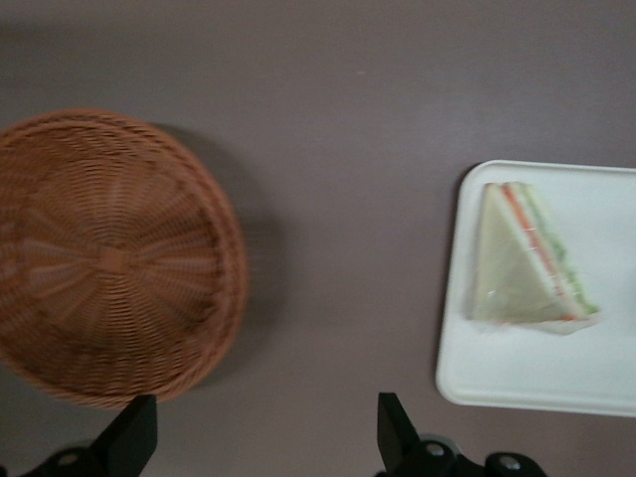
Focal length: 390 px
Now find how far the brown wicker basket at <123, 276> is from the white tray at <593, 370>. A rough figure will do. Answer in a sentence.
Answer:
The white tray at <593, 370> and the brown wicker basket at <123, 276> are 522 mm apart.
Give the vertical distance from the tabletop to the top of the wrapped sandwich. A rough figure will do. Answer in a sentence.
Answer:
The top of the wrapped sandwich is 96 mm above the tabletop.
